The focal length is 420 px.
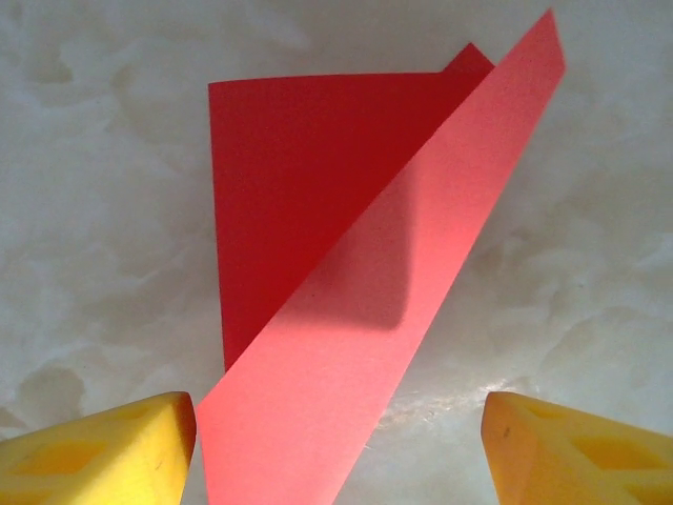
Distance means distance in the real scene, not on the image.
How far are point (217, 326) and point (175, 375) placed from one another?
23 mm

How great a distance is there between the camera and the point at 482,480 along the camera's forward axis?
129 millimetres

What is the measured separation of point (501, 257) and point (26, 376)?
0.518ft

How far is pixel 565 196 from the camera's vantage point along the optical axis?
0.113 metres

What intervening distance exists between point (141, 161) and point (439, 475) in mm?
133

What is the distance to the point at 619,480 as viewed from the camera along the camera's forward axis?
0.058 m

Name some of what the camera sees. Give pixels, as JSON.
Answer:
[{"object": "red paper plane", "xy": [347, 263]}]

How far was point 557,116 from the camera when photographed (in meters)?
0.110

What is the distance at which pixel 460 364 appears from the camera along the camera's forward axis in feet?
0.405

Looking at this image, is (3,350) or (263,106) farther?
(3,350)

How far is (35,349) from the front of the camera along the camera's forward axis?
0.136 metres

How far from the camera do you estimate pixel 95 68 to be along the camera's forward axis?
11.8 centimetres

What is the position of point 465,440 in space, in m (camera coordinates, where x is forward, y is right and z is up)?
(0.128, 0.040, -0.057)

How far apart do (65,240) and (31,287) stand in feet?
0.069

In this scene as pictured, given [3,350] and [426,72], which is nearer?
[426,72]

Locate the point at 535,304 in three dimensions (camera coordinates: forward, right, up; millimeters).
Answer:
(119, 57, -14)

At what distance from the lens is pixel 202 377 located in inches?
5.20

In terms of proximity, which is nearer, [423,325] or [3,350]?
[423,325]
